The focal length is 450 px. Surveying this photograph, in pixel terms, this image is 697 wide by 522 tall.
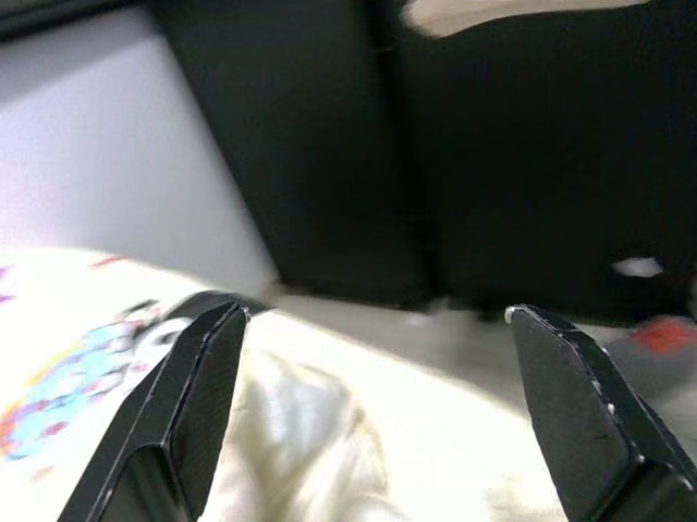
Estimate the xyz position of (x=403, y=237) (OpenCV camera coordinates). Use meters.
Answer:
(0.110, -0.049, 0.945)

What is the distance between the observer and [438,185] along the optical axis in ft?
2.81

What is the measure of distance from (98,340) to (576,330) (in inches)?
20.33

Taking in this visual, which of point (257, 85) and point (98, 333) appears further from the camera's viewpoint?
point (257, 85)

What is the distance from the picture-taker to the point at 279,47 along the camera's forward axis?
0.83 m

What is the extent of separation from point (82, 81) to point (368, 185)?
1.844ft

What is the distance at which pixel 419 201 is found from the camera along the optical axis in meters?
0.89

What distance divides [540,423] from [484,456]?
8.23 inches

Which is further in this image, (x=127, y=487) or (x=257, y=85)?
(x=257, y=85)

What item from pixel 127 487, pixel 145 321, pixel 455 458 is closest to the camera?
pixel 127 487

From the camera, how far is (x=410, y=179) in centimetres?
87.0

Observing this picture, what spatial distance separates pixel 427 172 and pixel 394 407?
1.976ft

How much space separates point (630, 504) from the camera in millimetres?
68

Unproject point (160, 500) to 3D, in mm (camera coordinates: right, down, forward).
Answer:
(-30, 38, 70)

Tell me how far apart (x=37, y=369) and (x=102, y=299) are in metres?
0.11

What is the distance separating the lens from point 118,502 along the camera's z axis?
0.203 ft

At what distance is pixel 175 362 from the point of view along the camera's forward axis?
0.08m

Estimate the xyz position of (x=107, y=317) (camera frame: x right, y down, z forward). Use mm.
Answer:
(-287, 66, 525)

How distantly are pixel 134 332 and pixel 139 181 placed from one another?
20.16 inches

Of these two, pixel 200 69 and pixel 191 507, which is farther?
pixel 200 69

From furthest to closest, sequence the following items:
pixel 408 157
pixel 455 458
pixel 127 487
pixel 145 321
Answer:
pixel 408 157 > pixel 145 321 > pixel 455 458 > pixel 127 487

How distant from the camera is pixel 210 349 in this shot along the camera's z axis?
0.09m

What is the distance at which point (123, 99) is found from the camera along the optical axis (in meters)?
0.86
